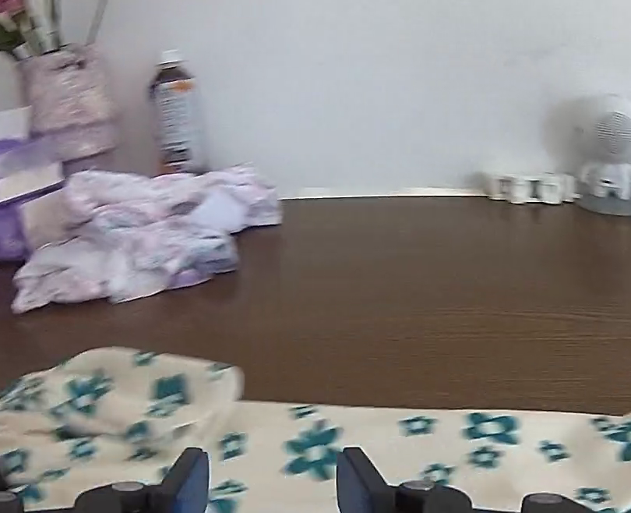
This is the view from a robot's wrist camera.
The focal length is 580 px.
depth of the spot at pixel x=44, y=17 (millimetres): 662
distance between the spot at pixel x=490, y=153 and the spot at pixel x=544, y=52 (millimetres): 145
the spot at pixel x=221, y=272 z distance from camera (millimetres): 515
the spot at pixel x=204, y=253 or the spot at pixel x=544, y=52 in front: spot at pixel x=204, y=253
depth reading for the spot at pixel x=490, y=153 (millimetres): 693
